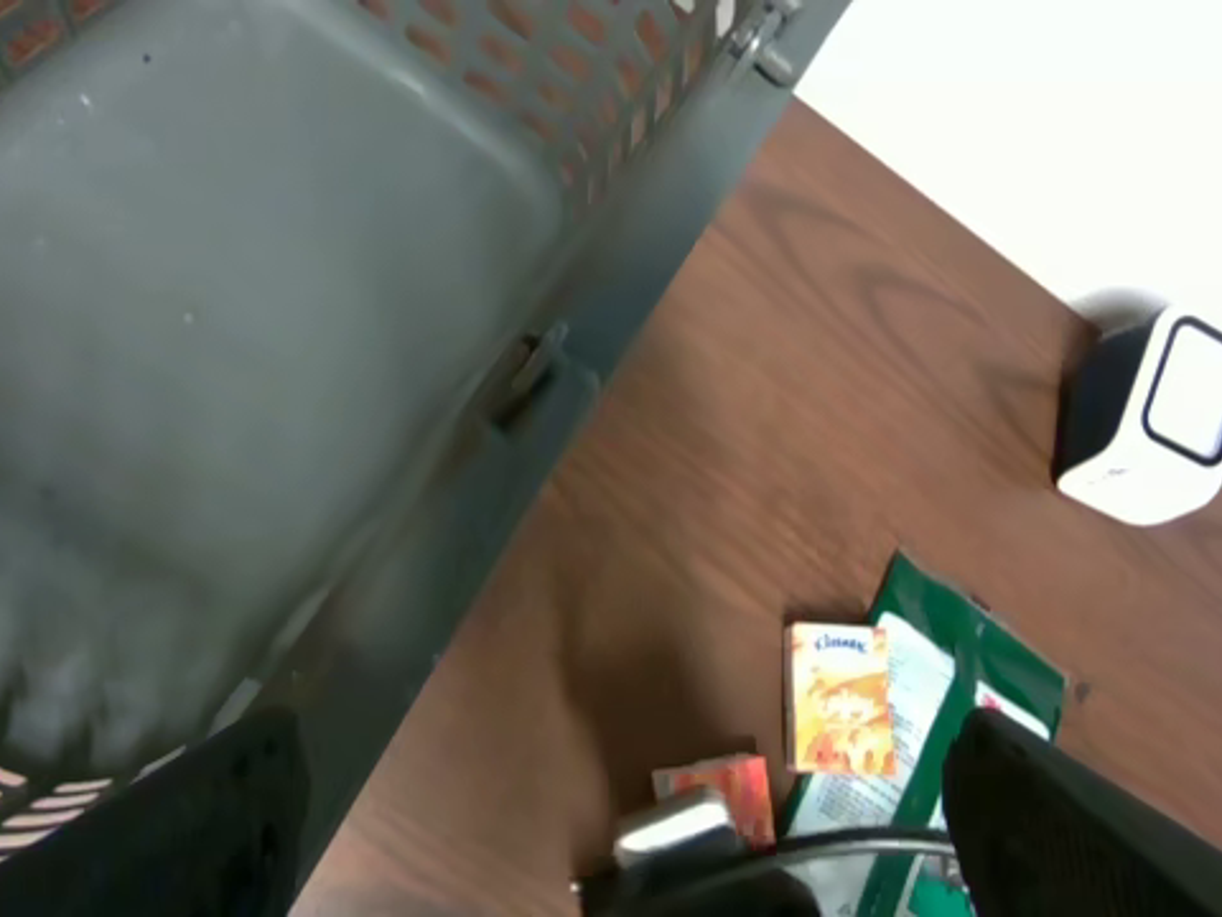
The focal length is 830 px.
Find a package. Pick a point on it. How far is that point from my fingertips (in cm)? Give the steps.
Where the fingertips would meet: at (611, 753), depth: about 9.5 cm
Package: at (836, 704), depth: about 41.8 cm
Forward = object depth - fingertip depth = 41.8 - 9.5 = 32.3 cm
Right of the fingertips: about 11.1 cm
Down from the fingertips: about 9.0 cm
Distance = sqrt(forward^2 + right^2 + down^2) = sqrt(32.3^2 + 11.1^2 + 9.0^2) = 35.3 cm
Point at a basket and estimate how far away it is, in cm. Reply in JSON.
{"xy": [197, 225], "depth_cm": 38.1}
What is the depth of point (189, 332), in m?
0.368
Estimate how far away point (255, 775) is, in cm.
8.6
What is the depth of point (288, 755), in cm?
9.6
